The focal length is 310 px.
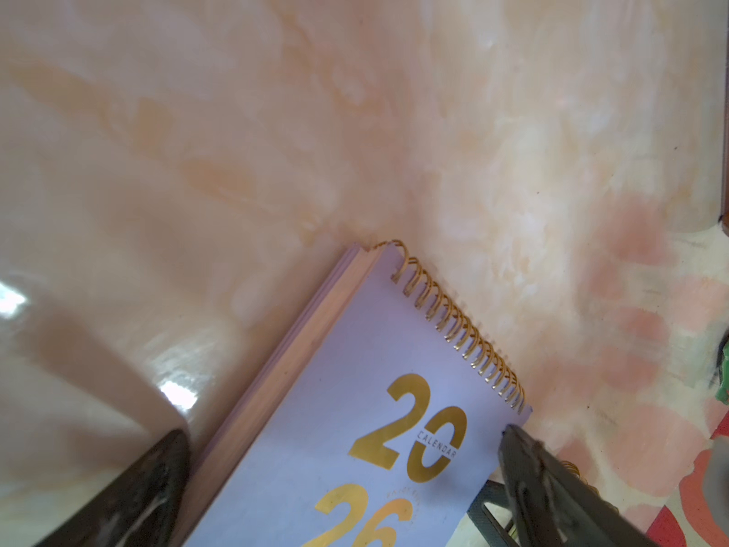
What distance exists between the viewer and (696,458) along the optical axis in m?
0.69

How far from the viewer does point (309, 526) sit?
117mm

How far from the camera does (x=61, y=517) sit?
8.1 centimetres

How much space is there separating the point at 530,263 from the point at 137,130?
0.535 feet

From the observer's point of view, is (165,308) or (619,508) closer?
(165,308)

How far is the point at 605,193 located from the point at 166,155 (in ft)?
0.67

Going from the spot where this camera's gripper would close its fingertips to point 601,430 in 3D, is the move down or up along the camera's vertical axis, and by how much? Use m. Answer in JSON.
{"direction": "down", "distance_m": 0.084}

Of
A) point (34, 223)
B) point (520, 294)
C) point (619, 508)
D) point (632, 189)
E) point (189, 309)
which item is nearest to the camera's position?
point (34, 223)

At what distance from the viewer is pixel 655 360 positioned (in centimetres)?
31.7

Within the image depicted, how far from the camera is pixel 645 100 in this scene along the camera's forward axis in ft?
0.54

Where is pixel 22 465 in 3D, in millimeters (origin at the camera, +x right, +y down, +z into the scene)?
(-88, 46, 72)

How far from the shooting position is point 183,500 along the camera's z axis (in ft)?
0.28

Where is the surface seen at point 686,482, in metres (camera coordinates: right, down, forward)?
(0.640, 0.390, 0.677)

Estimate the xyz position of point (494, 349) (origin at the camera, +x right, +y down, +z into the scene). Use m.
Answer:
(0.066, 0.036, 0.164)

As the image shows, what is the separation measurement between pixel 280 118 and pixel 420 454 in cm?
14.6

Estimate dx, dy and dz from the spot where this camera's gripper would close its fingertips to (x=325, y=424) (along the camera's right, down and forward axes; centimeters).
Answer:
(-0.6, 0.2, 1.4)

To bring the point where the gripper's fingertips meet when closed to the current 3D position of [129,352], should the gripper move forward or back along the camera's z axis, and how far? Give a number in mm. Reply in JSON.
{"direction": "back", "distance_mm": 18}

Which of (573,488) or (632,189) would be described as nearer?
(573,488)

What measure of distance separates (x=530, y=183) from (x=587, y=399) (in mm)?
201

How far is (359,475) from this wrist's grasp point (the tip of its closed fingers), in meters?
0.04

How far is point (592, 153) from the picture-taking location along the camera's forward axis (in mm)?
155

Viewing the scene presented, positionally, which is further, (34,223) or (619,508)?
(619,508)

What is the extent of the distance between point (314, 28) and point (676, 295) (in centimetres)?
36.0

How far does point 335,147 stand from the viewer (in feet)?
0.30

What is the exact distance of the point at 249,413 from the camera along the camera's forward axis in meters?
0.09

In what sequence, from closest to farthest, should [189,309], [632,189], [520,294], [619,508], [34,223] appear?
[34,223]
[189,309]
[520,294]
[632,189]
[619,508]

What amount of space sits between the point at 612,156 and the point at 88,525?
0.23m
